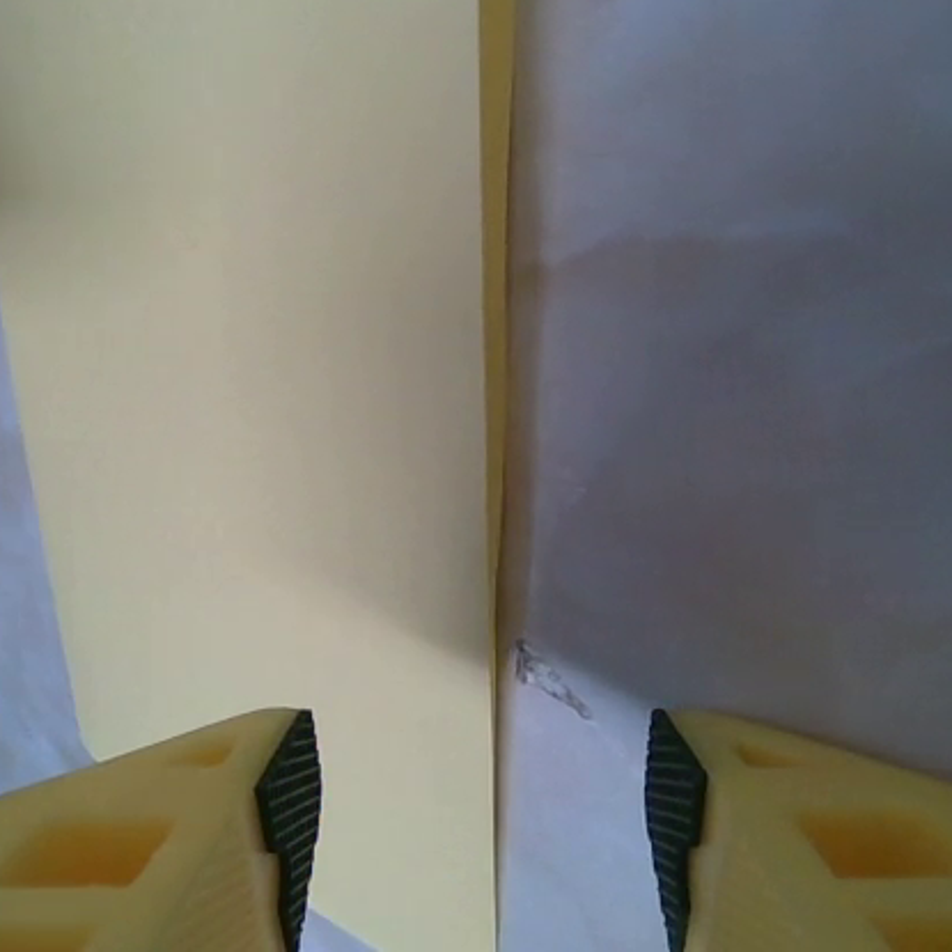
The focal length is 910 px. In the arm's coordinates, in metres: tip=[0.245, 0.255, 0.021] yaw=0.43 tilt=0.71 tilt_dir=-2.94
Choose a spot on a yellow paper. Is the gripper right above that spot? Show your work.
Yellow paper: at (216, 47)
Spot straight below the gripper: (551, 700)
Gap right in the image ≈ -0.049 m
Gap up in the image ≈ 0.071 m
Image right, in the arm's axes = (cos(yaw), sin(yaw)) = (cos(0.43), sin(0.43)) = (0.909, 0.417)
Image up, in the arm's axes = (-sin(yaw), cos(yaw)) = (-0.417, 0.909)
Move = gap right · image right + gap up · image up = -0.049 · (0.909, 0.417) + 0.071 · (-0.417, 0.909) = (-0.074, 0.044) m
Target = tip + move = (0.245, 0.255) + (-0.074, 0.044) = (0.171, 0.299) m
Length of the move = √((-0.074)² + 0.044²) = 0.086 m
Lined up (within 0.02 m)? 0.086 ≥ 0.02, so no
